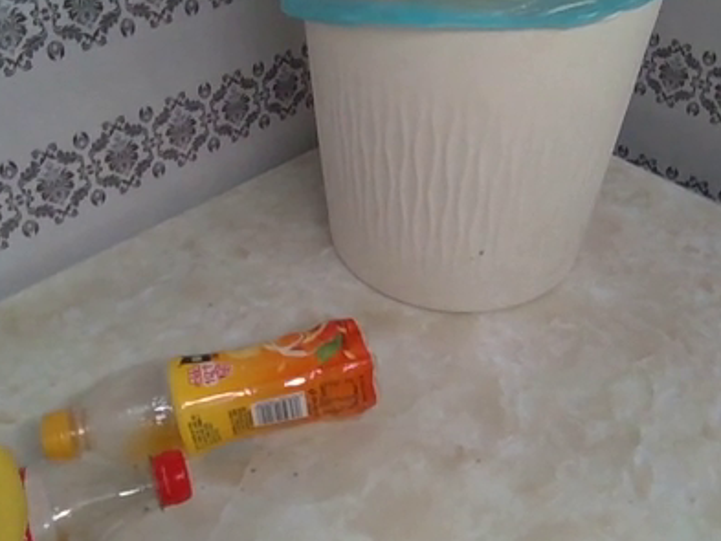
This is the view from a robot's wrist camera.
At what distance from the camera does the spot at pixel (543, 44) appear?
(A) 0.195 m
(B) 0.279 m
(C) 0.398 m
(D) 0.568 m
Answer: (C)
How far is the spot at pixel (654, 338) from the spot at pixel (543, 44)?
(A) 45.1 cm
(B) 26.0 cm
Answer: (B)
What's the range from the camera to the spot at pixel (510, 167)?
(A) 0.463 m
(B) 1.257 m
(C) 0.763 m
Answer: (A)
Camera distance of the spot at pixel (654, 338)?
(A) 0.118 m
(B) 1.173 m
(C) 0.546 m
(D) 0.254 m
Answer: (C)
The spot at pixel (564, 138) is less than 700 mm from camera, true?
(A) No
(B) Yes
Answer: (B)
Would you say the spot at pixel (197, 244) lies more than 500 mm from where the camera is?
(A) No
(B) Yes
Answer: (B)
